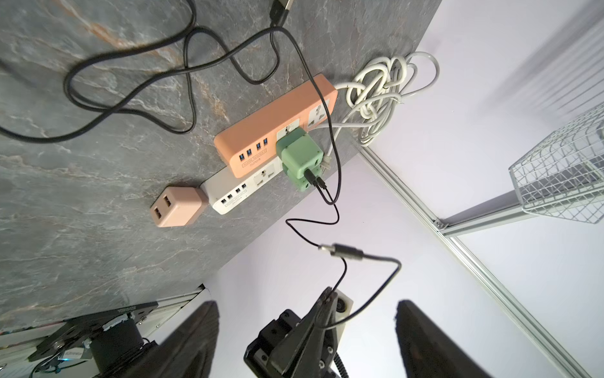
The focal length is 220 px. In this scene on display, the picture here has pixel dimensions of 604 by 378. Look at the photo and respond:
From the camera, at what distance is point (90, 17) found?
0.357 feet

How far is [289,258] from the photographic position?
736 millimetres

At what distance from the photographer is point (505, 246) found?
0.61 m

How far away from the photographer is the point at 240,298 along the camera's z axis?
70.1 centimetres

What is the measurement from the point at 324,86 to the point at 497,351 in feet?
3.06

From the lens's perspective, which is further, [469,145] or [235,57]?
[469,145]

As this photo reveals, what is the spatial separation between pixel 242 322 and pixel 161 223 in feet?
1.88

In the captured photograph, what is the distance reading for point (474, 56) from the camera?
413mm

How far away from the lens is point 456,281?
736mm

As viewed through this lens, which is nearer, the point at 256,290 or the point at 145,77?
the point at 145,77

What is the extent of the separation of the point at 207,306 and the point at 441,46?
57.8 centimetres

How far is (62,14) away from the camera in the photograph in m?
0.10

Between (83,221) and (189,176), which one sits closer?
(83,221)

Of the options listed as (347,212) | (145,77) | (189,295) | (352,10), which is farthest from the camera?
(347,212)

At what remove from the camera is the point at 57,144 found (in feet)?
0.46

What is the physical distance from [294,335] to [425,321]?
0.14 m

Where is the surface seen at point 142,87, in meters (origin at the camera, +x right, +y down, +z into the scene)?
(-0.107, -0.064, 0.145)

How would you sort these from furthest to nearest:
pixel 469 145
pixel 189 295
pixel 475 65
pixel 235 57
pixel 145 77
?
1. pixel 189 295
2. pixel 469 145
3. pixel 475 65
4. pixel 235 57
5. pixel 145 77

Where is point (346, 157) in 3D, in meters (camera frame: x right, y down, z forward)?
(0.149, -0.099, 0.728)

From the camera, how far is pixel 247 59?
18.9 cm

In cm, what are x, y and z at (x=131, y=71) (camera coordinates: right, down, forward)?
(-10.9, -7.0, 13.8)

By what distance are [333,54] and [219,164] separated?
19.2 cm

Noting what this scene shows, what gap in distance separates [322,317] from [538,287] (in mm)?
780
